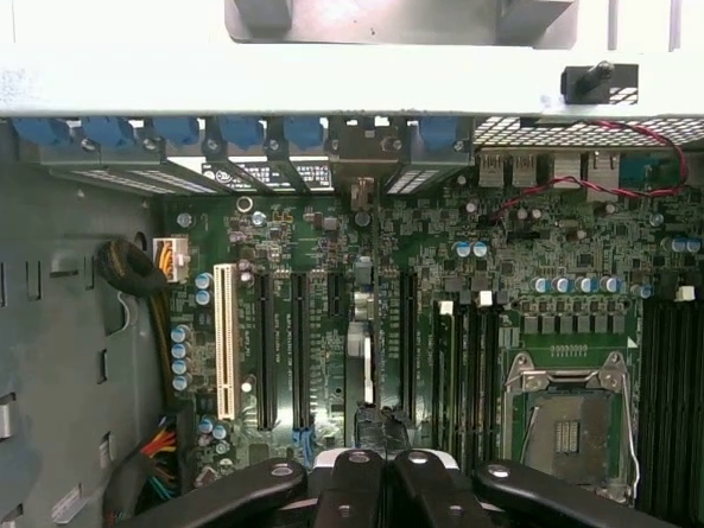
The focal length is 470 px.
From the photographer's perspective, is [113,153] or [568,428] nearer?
[113,153]

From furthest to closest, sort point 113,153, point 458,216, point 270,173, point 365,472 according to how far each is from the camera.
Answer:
point 458,216
point 270,173
point 113,153
point 365,472

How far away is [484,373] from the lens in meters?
0.27

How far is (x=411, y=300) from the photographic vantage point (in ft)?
0.87

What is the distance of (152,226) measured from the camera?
0.856ft

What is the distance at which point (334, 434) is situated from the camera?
0.27 meters

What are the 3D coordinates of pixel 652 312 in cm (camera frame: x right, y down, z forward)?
(17.5, 2.8, 26.7)

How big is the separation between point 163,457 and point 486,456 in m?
0.18

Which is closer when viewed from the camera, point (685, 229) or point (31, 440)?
point (31, 440)

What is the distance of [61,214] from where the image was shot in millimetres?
180

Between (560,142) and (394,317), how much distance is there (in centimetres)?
12.5

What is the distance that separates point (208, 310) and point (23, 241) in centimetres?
11.5

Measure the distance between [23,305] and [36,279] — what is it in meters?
0.01

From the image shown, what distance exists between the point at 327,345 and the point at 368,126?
0.15m

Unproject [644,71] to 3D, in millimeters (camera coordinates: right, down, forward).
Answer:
(73, -48, 116)

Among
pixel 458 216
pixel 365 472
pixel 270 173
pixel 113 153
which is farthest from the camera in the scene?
pixel 458 216

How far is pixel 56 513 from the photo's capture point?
173 millimetres

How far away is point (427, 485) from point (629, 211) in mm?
240

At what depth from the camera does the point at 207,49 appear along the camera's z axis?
0.367 ft

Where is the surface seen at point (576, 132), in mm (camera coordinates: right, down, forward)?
(96, -56, 199)

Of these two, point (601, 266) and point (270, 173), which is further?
point (601, 266)

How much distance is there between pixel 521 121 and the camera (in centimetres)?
13.7

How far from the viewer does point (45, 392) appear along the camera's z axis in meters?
0.17
